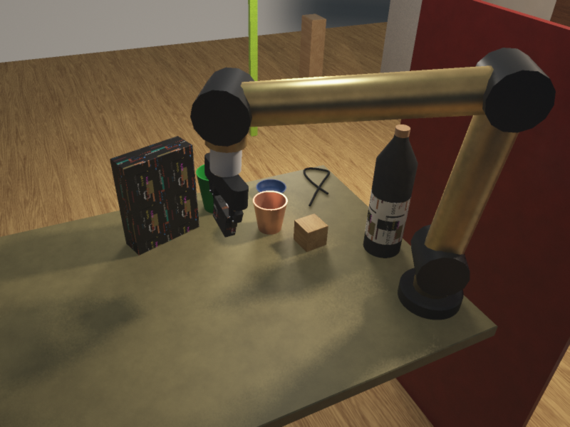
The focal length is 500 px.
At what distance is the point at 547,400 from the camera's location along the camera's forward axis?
191.7cm

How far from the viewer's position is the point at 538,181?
45.93 inches

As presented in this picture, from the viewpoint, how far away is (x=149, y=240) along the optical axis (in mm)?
1148

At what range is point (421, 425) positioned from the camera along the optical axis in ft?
5.95

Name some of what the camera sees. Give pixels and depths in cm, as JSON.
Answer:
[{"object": "box", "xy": [222, 216], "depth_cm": 96.9}, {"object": "cup", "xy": [269, 217], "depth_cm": 118.5}, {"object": "bowl", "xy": [271, 186], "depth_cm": 140.0}]

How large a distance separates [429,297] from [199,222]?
58.2 cm

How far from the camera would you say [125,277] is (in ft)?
3.56

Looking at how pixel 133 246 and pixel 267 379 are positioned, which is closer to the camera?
pixel 267 379

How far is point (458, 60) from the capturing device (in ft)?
4.27

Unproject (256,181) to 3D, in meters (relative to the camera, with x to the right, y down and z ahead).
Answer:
(-0.082, -0.090, 1.425)

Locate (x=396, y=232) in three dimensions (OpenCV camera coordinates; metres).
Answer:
(0.251, 0.042, 1.126)

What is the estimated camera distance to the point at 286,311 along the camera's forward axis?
1.02 m

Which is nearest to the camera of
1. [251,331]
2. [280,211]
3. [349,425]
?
[251,331]

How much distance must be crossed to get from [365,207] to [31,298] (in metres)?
0.82

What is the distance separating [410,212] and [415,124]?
11.50 inches

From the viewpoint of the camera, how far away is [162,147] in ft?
3.60

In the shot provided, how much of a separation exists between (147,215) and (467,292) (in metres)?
0.95

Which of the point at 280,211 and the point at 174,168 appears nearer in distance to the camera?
the point at 174,168
